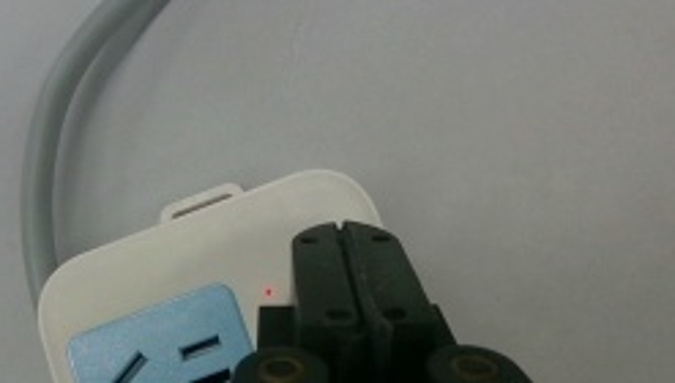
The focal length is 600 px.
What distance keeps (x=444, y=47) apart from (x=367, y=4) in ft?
0.07

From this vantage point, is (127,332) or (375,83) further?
(375,83)

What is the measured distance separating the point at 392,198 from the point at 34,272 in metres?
0.09

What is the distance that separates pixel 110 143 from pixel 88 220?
21 millimetres

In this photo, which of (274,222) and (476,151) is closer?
(274,222)

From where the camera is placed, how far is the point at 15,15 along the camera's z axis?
0.16 meters

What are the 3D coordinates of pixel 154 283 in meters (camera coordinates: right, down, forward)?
(-0.036, 0.018, 0.114)

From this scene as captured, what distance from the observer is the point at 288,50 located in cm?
15.6

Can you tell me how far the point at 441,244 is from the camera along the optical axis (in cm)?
14.5

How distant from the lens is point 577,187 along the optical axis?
0.15m

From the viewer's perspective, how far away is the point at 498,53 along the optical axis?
0.15m

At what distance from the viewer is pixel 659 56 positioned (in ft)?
0.51

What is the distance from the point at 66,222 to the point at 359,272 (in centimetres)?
9.3

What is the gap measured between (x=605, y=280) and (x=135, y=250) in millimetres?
108

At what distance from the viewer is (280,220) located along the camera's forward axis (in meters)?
0.12

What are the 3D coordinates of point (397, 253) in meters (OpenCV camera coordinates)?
(0.009, 0.010, 0.093)

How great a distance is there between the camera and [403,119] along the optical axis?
152 mm

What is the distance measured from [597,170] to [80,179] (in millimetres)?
129

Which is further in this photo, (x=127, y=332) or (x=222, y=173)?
(x=222, y=173)

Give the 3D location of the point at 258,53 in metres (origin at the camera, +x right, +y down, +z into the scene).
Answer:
(-0.021, -0.036, 0.156)

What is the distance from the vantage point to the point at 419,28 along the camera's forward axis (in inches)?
6.17
